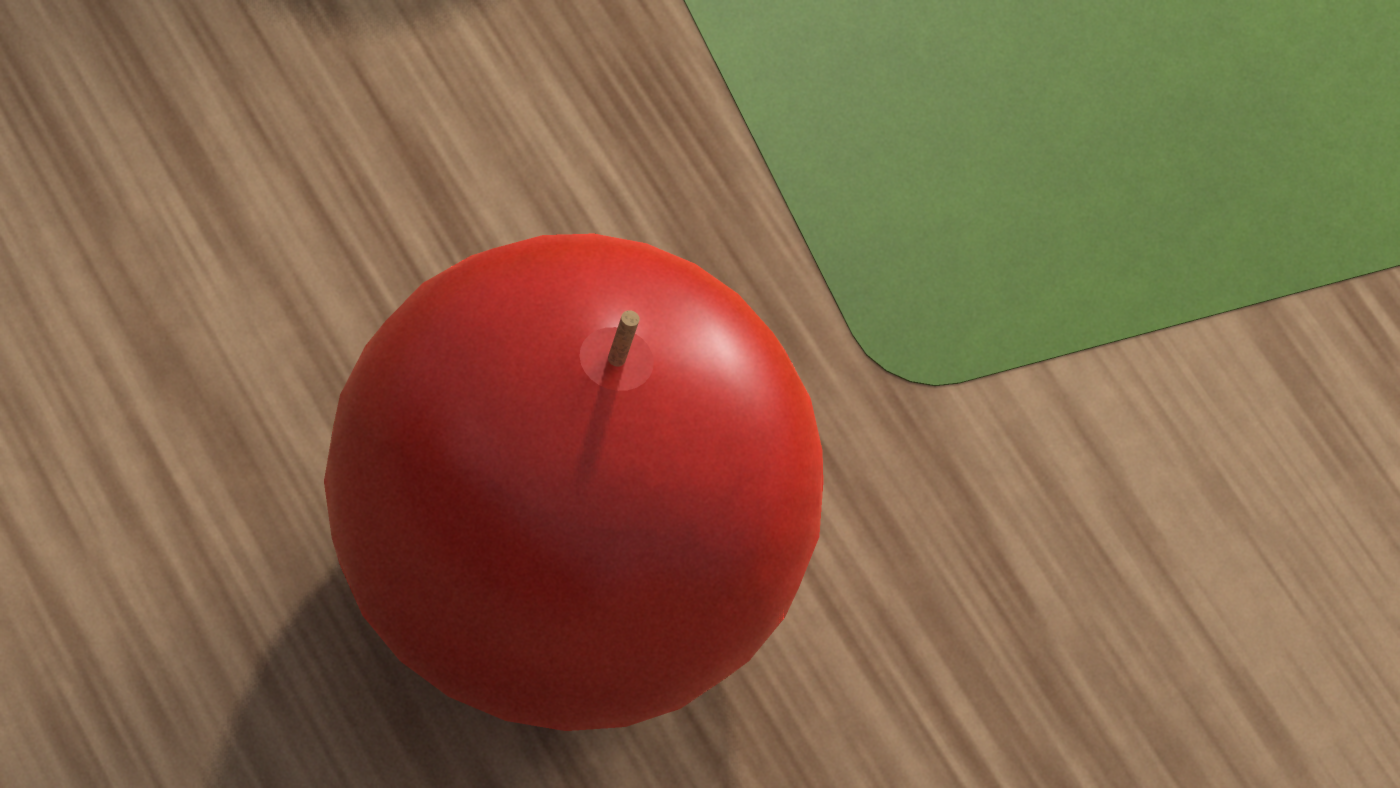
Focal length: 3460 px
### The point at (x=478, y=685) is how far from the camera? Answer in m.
0.482

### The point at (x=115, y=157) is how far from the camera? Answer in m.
0.554

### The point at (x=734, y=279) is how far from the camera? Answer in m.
0.566

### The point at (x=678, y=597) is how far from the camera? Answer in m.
0.472

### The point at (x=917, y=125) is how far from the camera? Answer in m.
0.591

